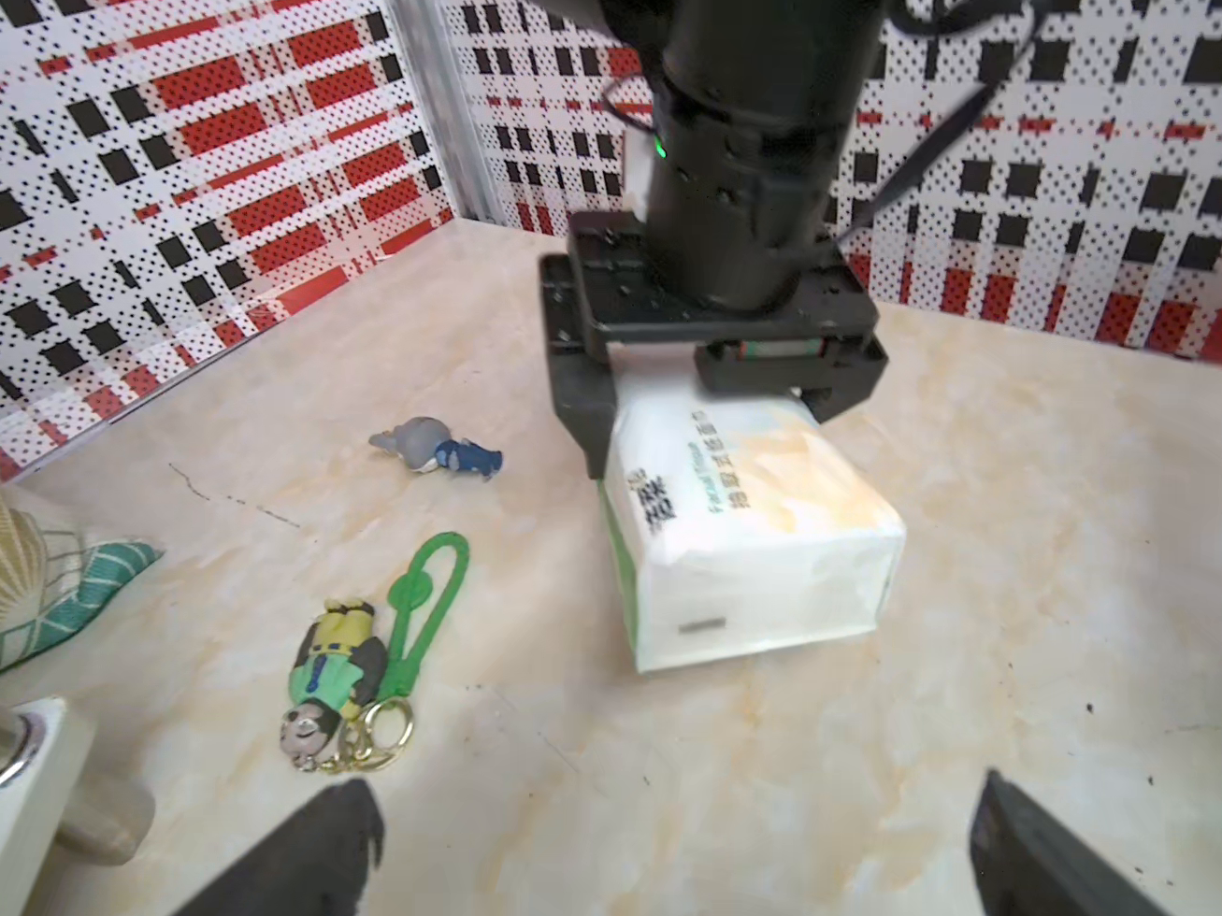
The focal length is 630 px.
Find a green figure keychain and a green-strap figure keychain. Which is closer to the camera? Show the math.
Green figure keychain: pixel (412, 589), depth ≈ 32.2 cm
Green-strap figure keychain: pixel (337, 702), depth ≈ 27.0 cm
Depths: 27.0 < 32.2
Closer to the camera: green-strap figure keychain
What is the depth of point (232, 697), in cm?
29.5
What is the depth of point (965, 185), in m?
0.45
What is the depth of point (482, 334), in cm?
49.9
